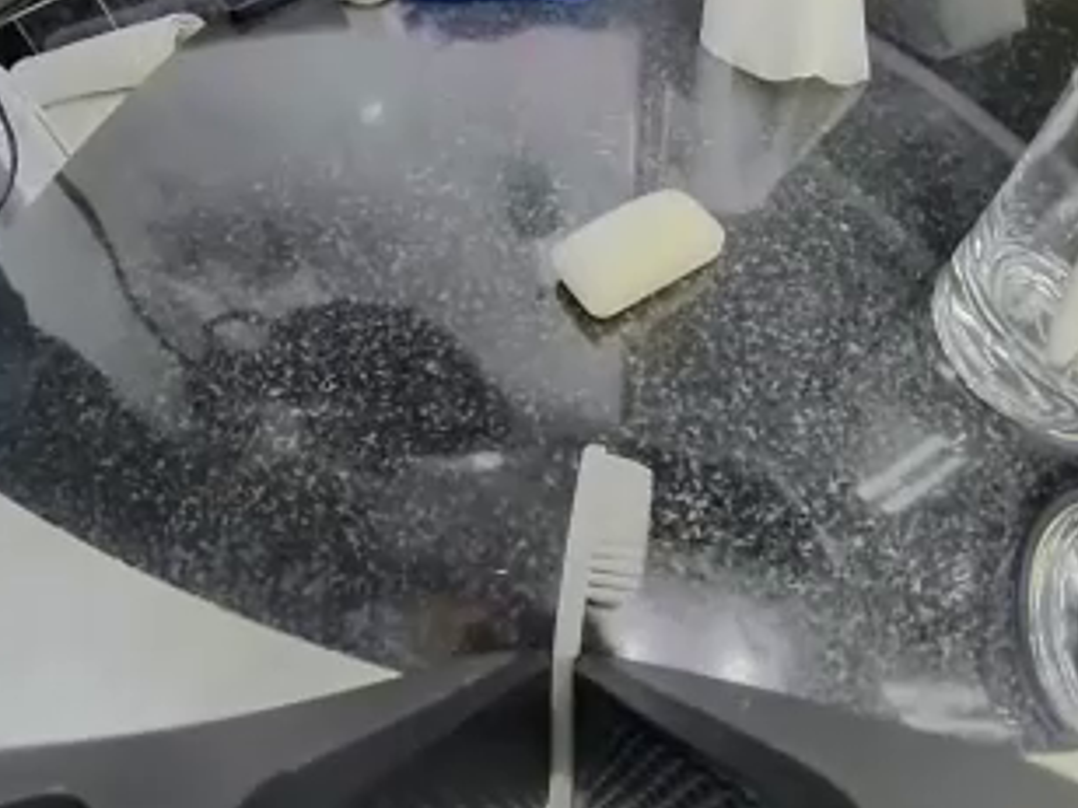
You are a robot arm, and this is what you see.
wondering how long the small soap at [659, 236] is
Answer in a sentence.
At full length, the small soap at [659, 236] measures close to 5 centimeters.
